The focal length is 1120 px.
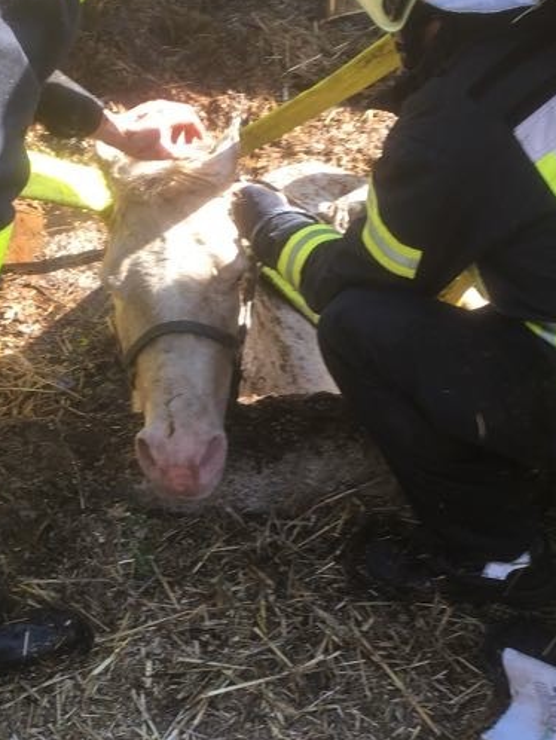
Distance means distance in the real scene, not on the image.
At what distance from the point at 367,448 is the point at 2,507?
1.27 meters

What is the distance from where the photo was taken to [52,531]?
362 cm

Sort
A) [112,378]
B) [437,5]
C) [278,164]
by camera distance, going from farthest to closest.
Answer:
1. [278,164]
2. [112,378]
3. [437,5]

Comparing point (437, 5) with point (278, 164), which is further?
point (278, 164)

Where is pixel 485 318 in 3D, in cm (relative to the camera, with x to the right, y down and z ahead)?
(60, -15, 329)

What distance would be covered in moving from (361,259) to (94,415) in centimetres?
128

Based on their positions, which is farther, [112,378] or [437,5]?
[112,378]

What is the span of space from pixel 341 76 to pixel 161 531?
1.67 m

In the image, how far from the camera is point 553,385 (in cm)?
314

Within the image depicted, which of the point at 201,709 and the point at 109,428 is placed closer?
the point at 201,709

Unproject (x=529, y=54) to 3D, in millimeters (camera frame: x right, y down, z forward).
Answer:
(624, -783, 2857)

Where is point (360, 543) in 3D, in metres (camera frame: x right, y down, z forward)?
(0.26, 0.55, 3.58)

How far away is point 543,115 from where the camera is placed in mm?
2814

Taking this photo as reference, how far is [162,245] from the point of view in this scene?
3.73 metres

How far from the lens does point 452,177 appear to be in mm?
2904

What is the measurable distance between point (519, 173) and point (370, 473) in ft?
4.42

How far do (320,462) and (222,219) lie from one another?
35.7 inches

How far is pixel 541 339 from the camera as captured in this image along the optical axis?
125 inches

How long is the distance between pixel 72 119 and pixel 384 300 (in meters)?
1.05

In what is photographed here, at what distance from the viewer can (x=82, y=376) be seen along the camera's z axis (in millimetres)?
4228

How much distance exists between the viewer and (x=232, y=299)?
12.0ft

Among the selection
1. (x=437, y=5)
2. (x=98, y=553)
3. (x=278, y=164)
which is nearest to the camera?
(x=437, y=5)

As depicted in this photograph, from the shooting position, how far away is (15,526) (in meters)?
3.62
